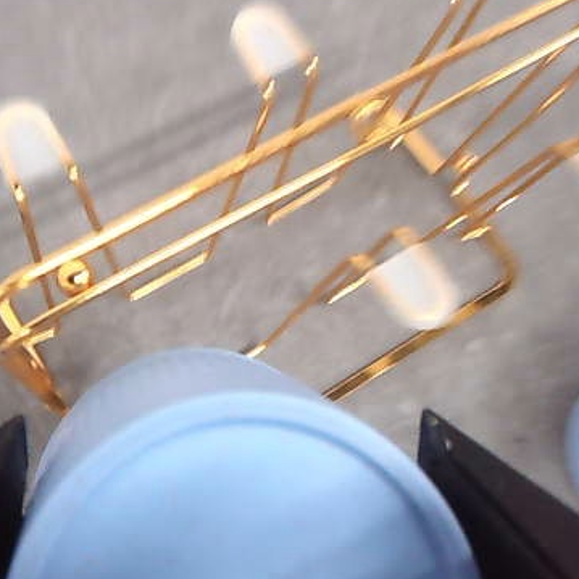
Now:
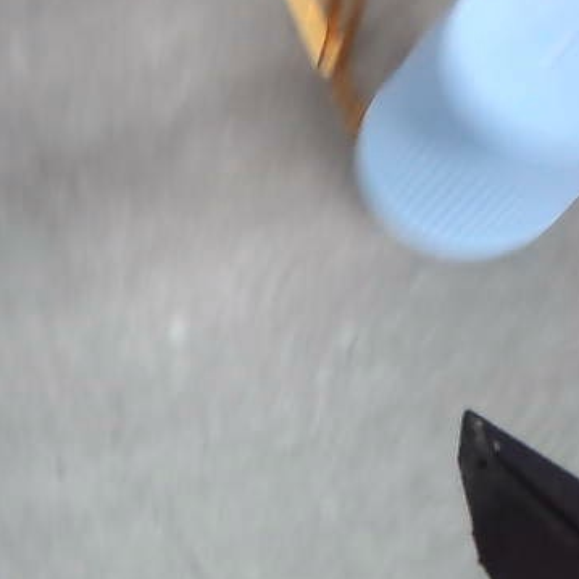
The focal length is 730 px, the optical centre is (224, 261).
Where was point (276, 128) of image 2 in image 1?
hidden
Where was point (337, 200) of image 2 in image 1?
hidden
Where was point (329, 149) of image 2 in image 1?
hidden
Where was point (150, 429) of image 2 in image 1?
out of view
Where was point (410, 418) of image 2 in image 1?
out of view
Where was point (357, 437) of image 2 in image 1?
out of view
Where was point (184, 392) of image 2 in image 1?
out of view
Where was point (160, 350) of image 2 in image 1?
out of view
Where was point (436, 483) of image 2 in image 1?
out of view
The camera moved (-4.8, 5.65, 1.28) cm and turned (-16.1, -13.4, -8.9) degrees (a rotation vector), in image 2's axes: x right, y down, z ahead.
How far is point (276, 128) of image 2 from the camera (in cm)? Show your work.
Match in image 1: hidden, so can't triangulate
Depth ≈ 33.8 cm
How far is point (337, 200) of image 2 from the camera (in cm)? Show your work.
Match in image 1: hidden, so can't triangulate
Depth ≈ 33.4 cm
